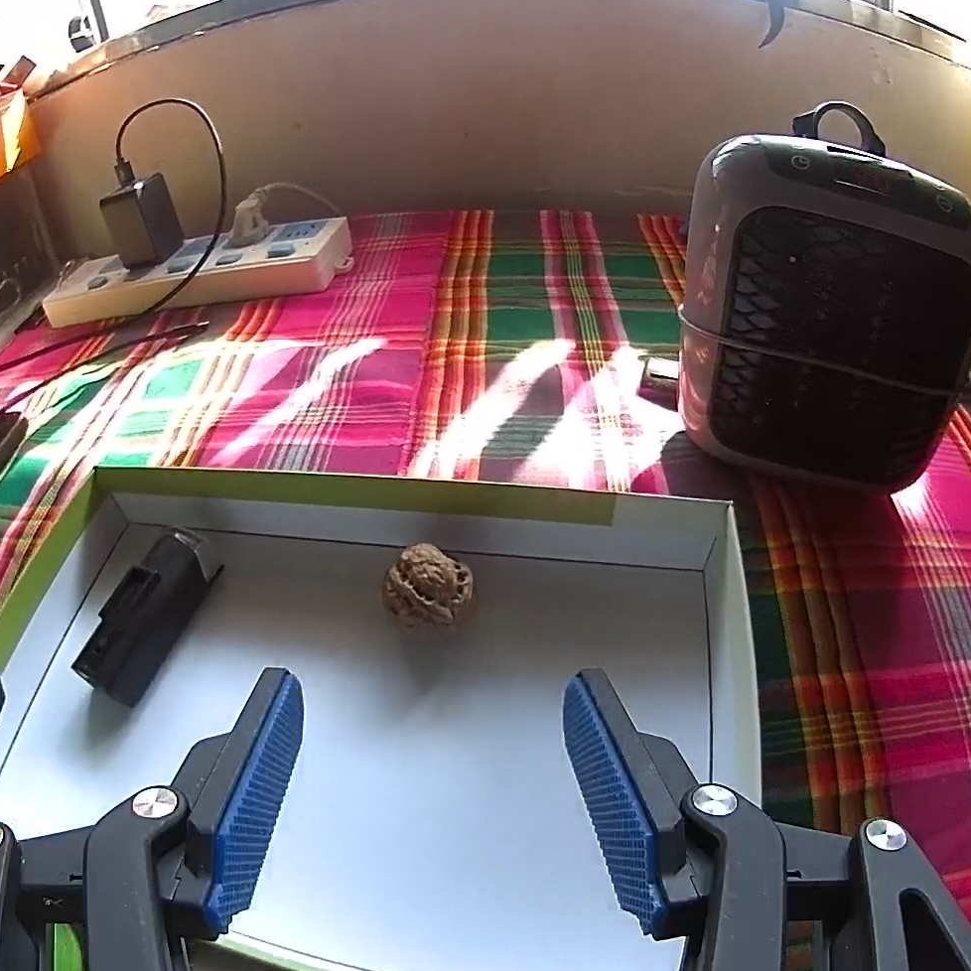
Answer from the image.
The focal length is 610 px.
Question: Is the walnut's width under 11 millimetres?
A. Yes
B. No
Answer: B

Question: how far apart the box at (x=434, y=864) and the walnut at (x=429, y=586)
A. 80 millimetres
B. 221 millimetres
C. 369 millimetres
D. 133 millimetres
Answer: A

